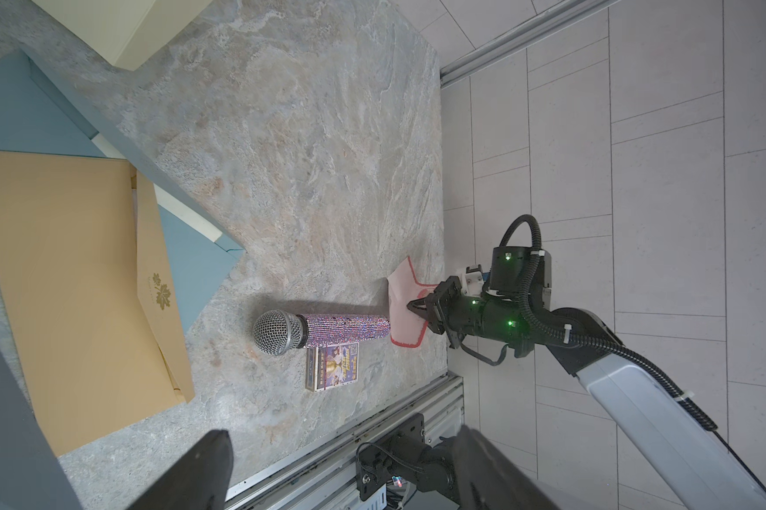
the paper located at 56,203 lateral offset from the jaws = 224 mm to the left
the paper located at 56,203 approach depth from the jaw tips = 164 mm
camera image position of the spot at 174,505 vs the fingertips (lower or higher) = lower
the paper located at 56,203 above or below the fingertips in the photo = above
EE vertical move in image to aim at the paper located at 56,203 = up
